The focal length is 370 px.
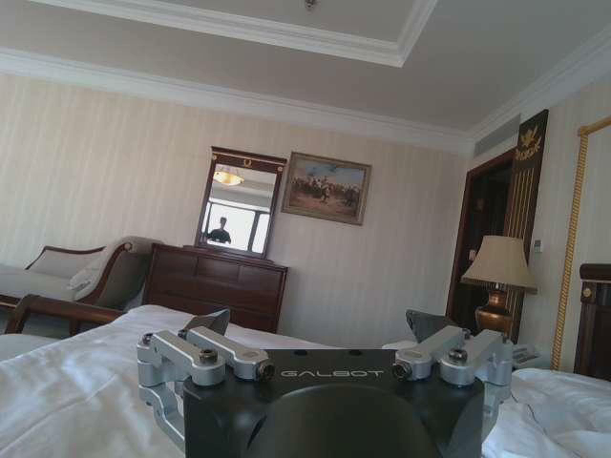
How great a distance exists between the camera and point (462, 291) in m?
3.51

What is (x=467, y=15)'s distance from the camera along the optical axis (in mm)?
2153

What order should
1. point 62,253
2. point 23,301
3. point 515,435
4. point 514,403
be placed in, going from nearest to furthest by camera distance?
1. point 515,435
2. point 514,403
3. point 23,301
4. point 62,253

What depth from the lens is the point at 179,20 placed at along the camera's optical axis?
273.3 cm

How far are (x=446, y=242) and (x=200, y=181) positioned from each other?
248.2 centimetres

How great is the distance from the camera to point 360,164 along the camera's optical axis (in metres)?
3.70

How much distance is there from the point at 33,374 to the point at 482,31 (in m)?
2.70

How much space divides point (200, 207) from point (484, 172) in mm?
2655

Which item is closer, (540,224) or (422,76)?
(540,224)

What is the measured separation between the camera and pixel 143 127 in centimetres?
370.4

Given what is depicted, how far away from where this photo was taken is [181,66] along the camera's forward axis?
11.035 feet

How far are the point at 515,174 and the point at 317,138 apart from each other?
5.871 ft

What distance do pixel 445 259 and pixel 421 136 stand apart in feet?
4.07

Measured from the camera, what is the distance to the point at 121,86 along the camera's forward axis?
3712 millimetres

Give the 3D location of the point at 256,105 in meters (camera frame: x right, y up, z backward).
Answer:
(-0.449, 1.261, -3.730)

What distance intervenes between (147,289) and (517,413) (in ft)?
9.41

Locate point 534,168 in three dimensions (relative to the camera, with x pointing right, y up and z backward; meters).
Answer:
(1.600, 0.434, -2.551)

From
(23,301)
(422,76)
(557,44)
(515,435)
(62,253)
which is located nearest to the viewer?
(515,435)

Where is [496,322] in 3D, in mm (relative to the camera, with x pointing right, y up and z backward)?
(1192, -559, -2264)

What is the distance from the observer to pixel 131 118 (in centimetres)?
370.8

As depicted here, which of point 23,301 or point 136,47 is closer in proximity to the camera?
point 23,301

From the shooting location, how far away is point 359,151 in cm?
371.9

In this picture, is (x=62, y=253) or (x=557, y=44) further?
(x=62, y=253)
